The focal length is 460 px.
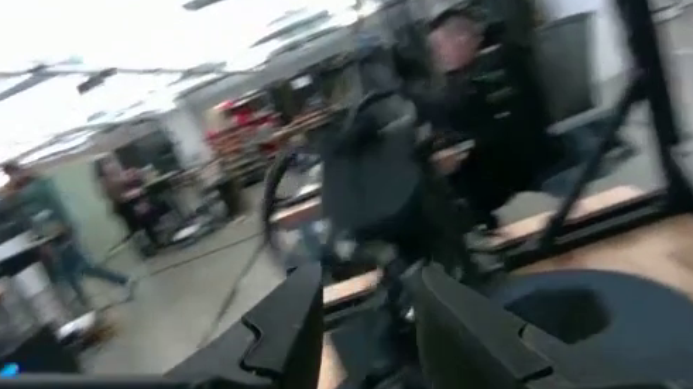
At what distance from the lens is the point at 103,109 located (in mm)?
4954

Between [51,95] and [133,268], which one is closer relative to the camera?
[51,95]

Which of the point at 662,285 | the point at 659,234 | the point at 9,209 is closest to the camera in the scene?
the point at 662,285

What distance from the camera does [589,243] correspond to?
0.768 metres

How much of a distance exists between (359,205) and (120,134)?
220.36 inches

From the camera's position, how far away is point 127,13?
4601 millimetres

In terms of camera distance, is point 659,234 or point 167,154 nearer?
point 659,234

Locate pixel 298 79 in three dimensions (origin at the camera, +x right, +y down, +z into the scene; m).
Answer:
(-0.562, -1.334, 5.344)

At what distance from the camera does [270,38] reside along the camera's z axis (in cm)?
510.8

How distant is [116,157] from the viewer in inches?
205.09

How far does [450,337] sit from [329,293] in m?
0.905

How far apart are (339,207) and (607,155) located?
63.0 centimetres

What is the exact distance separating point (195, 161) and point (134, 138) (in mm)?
721

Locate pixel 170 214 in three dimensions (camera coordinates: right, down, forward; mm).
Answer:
(-2138, 249, 5468)

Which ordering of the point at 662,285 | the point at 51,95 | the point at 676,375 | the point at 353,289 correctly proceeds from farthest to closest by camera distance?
the point at 51,95 → the point at 353,289 → the point at 662,285 → the point at 676,375

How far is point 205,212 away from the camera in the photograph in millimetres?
5543

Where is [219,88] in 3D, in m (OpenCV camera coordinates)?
(-1.467, -1.225, 5.263)

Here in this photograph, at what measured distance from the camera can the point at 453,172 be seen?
2065 mm

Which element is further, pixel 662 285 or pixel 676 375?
pixel 662 285

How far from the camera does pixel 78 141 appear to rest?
15.934ft

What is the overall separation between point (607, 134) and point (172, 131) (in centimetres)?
523.4

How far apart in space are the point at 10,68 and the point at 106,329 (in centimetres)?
260.6

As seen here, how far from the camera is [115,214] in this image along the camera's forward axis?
16.926 ft
